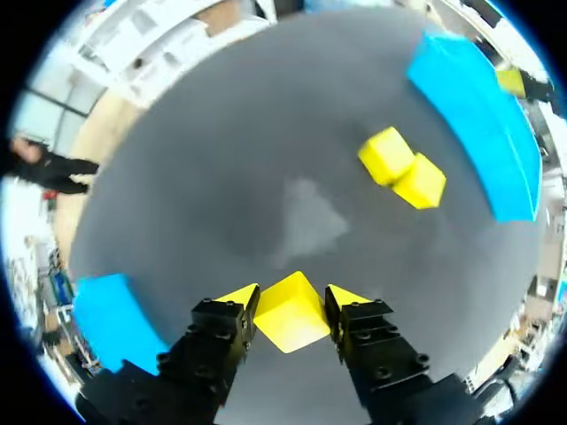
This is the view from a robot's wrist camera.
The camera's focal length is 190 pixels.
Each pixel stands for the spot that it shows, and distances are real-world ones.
Now find how far pixel [226, 87] is from pixel [295, 297].
It's about 209 millimeters.
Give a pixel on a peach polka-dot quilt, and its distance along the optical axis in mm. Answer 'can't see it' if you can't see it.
can't see it
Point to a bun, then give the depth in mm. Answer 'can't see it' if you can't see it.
can't see it
